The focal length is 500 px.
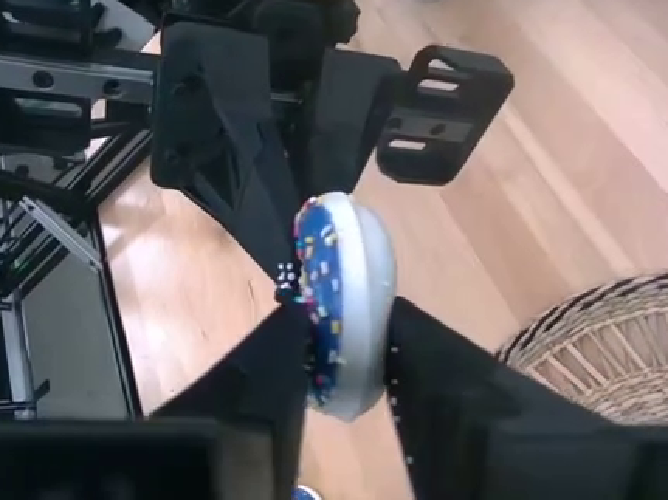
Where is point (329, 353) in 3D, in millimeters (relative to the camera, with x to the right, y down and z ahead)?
(-1, 21, 101)

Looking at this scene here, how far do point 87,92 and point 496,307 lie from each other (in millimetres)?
372

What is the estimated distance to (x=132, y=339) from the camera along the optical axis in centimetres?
68.7

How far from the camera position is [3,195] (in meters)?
0.692

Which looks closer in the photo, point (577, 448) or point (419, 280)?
point (577, 448)

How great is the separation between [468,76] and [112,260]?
683mm

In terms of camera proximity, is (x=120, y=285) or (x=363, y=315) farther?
(x=120, y=285)

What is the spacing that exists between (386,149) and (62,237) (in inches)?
27.38

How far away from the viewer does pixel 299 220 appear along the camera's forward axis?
0.389 ft

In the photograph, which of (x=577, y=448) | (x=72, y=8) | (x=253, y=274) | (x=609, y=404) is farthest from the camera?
(x=253, y=274)

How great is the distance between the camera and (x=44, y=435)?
0.033 m

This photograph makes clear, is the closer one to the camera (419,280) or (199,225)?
(419,280)

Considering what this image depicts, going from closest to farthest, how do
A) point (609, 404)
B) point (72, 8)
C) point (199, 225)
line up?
point (72, 8)
point (609, 404)
point (199, 225)

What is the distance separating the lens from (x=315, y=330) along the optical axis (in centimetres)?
10.5

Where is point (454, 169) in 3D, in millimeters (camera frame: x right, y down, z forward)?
(51, -34, 217)

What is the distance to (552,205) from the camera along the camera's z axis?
43.2cm

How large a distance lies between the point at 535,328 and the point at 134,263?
548mm

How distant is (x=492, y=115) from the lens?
0.207m

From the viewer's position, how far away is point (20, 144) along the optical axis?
152 millimetres

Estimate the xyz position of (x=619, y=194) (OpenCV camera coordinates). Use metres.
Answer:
(0.222, -0.044, 0.408)

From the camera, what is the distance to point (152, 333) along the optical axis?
2.188 ft

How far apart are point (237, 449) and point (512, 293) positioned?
0.420 m
